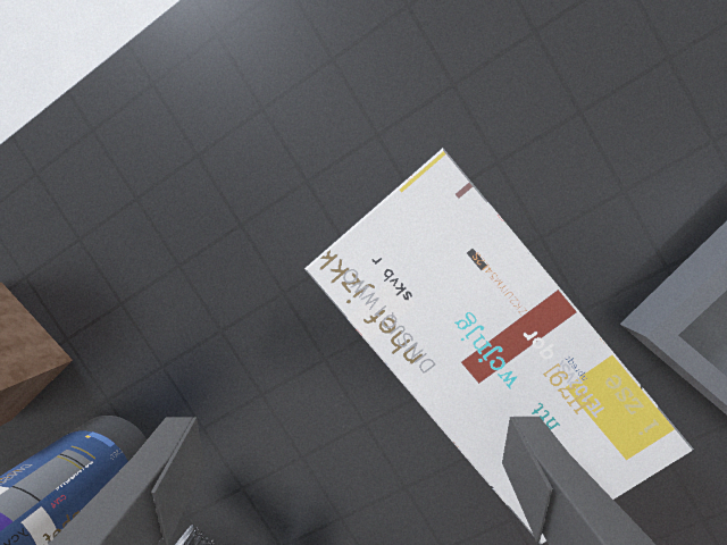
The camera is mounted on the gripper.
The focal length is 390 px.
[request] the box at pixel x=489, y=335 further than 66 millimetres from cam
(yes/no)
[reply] Yes.
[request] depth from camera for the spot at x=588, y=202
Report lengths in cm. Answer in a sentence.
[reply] The distance from the camera to the spot at x=588, y=202 is 16 centimetres.
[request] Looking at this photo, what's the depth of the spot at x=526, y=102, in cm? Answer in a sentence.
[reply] The spot at x=526, y=102 appears at a camera distance of 16 centimetres.
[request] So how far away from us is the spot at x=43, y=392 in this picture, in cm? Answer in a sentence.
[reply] The distance between the lens and the spot at x=43, y=392 is 20 centimetres.
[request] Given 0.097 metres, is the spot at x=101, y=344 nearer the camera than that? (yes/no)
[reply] No.
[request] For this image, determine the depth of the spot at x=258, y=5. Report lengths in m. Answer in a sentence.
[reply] The spot at x=258, y=5 lies at roughly 0.16 metres from the camera.
